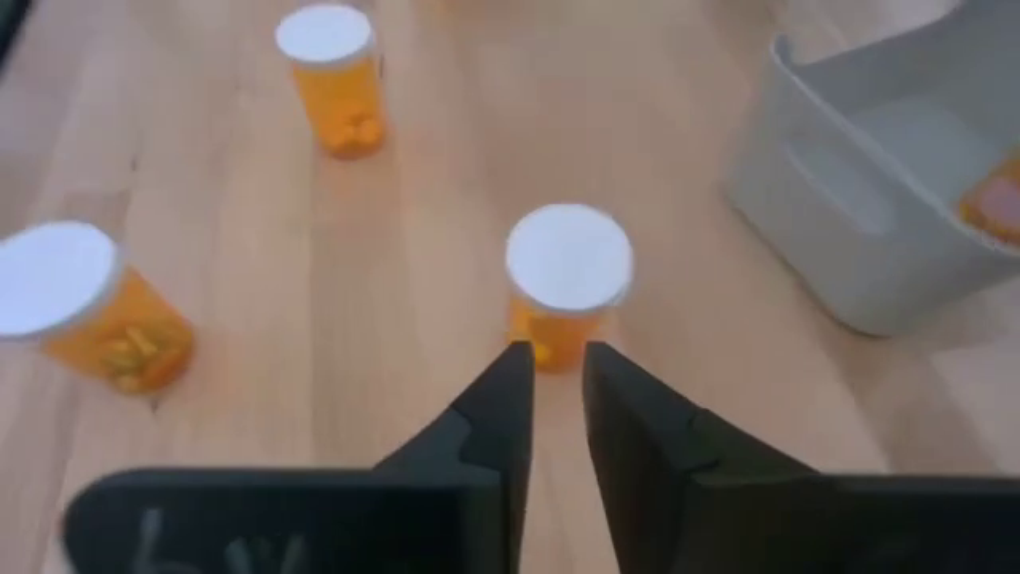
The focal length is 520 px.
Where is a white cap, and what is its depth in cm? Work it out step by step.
Location: (568, 244)
Edge pixels: (506, 259), (631, 259)
Size in pixels = 631 − 506 = 125 px
Real size ≈ 4.6 cm
Depth = focal length × real size / size in pixels = 520 × 4.6 / 125 = 19.1 cm
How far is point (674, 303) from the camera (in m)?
0.253
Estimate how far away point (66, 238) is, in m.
0.178
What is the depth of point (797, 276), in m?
0.264
